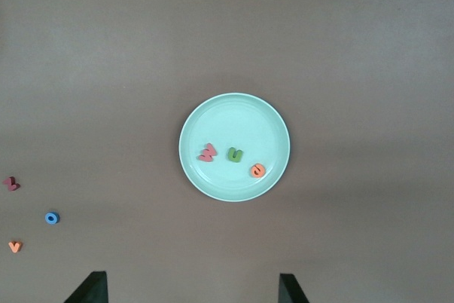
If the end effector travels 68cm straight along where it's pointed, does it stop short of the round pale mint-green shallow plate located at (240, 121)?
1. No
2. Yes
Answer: 1
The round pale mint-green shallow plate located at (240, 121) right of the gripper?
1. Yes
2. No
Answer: 1
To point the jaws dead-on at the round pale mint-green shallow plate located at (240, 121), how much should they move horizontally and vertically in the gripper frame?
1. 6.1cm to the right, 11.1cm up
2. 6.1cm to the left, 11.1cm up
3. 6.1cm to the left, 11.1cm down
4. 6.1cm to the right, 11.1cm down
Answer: 1
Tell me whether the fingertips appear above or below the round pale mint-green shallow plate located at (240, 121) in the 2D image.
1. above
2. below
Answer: 2
